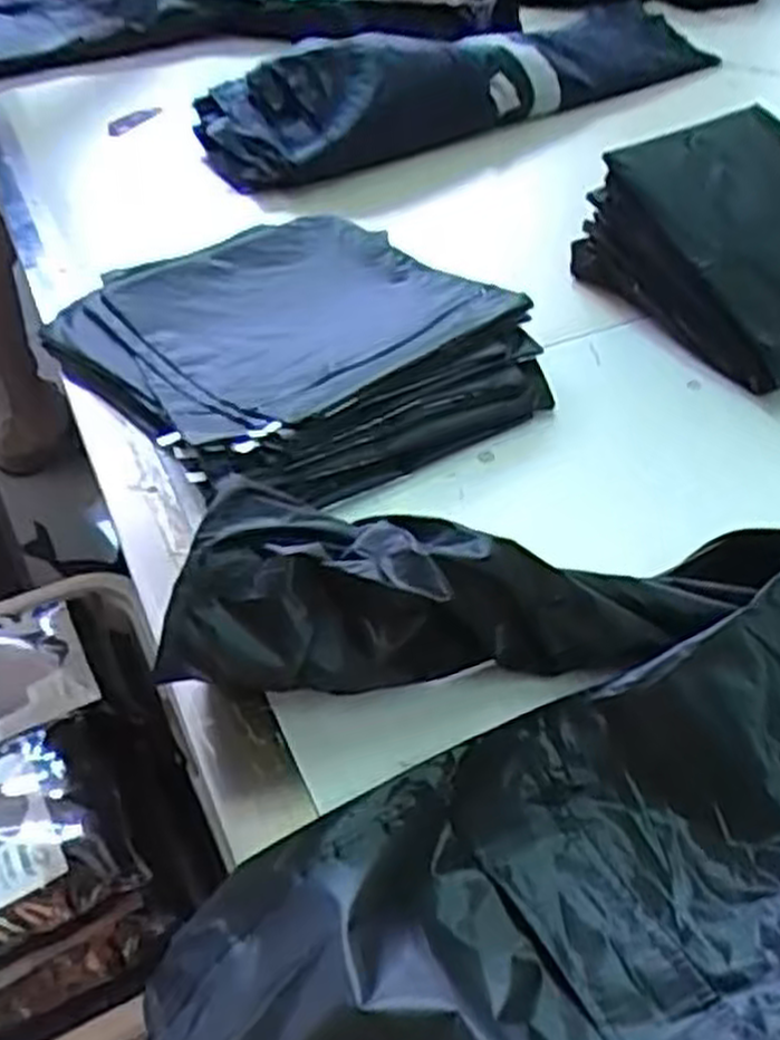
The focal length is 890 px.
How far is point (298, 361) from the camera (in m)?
0.78
